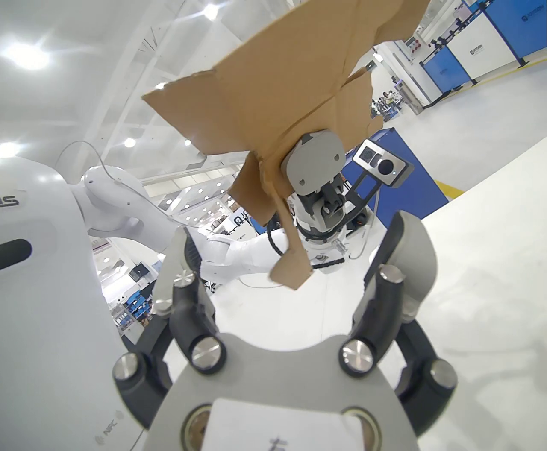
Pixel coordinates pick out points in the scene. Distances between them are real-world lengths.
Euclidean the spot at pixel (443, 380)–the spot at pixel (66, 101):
5.22 m.
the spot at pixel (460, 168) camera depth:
1.98 m.
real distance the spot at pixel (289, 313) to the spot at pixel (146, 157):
5.27 m.
